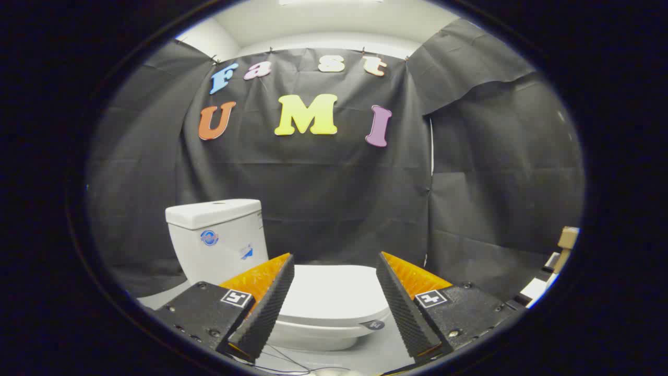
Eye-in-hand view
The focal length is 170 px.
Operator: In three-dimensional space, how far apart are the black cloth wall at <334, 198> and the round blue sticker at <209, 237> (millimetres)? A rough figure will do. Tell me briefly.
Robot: My estimate is 850 mm.
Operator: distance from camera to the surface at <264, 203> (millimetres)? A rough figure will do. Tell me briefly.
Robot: It's roughly 1044 mm from the lens.
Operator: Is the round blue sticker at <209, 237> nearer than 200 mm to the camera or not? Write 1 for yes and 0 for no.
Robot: 0
